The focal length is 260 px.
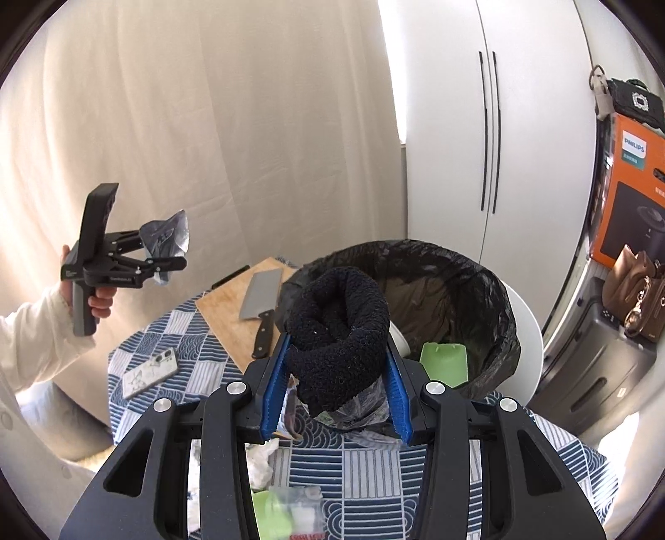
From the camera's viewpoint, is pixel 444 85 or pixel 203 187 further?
pixel 444 85

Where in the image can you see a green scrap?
(271, 518)

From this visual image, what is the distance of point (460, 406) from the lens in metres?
0.065

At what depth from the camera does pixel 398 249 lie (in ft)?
1.125

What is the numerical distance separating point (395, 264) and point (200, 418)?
0.326 meters

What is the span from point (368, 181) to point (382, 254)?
0.923 m

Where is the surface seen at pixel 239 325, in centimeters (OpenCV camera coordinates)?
(-18.8, 10.1, 49.3)

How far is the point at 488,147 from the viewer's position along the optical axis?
88.1cm

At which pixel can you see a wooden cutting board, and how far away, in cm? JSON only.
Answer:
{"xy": [233, 312], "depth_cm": 53.0}

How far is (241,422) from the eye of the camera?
0.066 m

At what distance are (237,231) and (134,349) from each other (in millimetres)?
519

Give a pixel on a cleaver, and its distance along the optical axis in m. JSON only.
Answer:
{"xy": [262, 299], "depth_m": 0.541}

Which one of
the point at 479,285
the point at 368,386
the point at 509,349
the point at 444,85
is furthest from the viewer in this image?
the point at 444,85

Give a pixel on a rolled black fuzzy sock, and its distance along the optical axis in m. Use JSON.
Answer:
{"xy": [337, 328], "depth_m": 0.118}

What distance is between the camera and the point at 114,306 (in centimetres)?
59.8

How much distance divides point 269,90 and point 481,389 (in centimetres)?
94.7

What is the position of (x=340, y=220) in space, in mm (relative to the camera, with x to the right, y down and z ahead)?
(40, -253, 1143)

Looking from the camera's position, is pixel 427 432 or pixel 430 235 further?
pixel 430 235

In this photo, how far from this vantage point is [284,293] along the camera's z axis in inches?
10.82

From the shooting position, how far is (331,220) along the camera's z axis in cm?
110.5

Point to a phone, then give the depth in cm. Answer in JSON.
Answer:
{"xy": [150, 372], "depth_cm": 41.2}

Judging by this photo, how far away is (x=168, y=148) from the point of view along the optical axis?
568 millimetres
